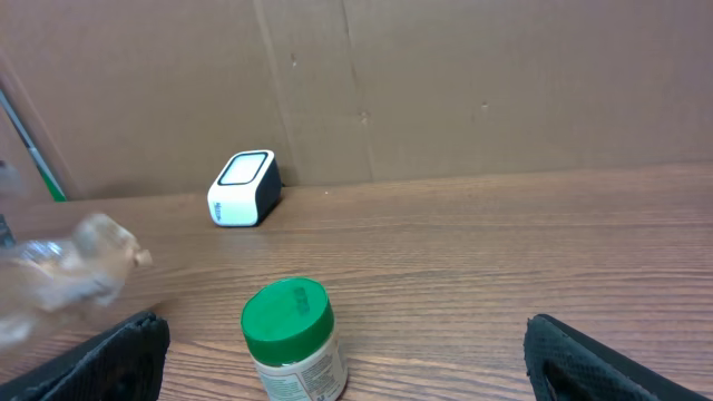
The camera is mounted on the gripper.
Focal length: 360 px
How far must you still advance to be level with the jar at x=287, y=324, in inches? Close to 4.7 inches.
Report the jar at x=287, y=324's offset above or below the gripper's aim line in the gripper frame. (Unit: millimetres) Move 111 millimetres down.
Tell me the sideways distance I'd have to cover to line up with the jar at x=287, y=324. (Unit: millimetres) My estimate is 46 millimetres left.
